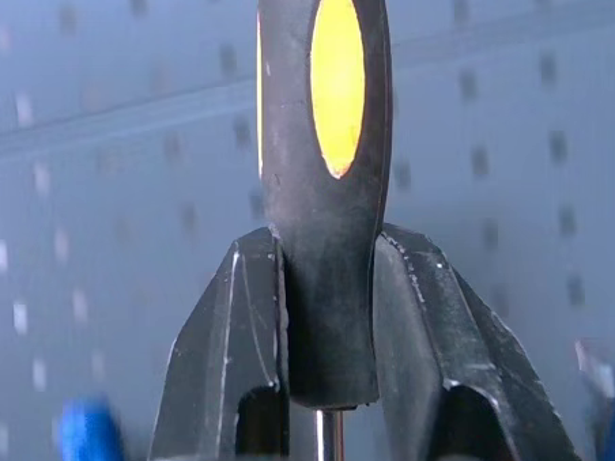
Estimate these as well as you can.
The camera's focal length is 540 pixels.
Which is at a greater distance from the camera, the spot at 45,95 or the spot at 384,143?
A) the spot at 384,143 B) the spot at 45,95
B
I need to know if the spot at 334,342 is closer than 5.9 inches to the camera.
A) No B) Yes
B
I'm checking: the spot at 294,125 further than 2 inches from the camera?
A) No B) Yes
B
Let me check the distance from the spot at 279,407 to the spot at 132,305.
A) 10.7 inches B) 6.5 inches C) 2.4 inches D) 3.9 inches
B
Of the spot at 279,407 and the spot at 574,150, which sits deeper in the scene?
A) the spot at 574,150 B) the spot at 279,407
A
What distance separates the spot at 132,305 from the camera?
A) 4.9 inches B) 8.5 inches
B
